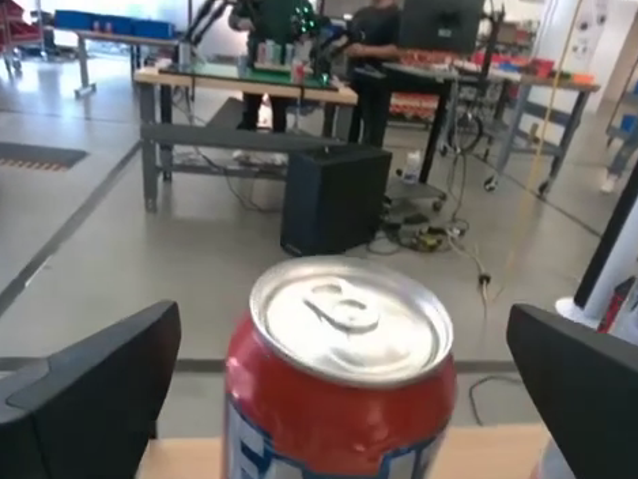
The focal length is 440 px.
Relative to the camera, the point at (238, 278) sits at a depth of 215cm.
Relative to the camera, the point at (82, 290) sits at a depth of 189cm.
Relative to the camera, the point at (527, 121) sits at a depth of 442cm.
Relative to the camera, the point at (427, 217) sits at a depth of 320cm.
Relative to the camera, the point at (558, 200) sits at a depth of 388cm.
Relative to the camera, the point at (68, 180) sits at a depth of 298cm.
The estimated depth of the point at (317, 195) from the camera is 222cm.
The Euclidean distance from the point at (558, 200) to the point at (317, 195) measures 267cm.
